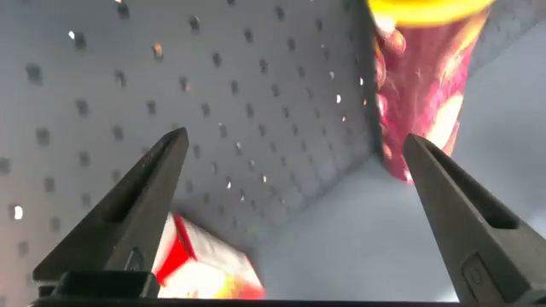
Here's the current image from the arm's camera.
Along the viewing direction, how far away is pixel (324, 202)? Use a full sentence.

The z-distance from the camera to pixel (324, 202) is 32cm.

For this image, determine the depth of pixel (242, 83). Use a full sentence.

From the viewpoint of this photo, pixel (242, 83) is 19cm away.

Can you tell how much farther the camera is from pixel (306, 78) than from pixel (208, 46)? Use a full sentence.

The difference in camera distance, pixel (306, 78) minus pixel (208, 46), is 6cm.

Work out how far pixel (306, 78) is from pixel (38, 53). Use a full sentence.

Measured point to point, pixel (306, 78) and pixel (38, 53) are 16cm apart.

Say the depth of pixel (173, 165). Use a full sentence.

Pixel (173, 165) is at a depth of 11cm.

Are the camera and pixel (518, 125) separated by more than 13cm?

yes

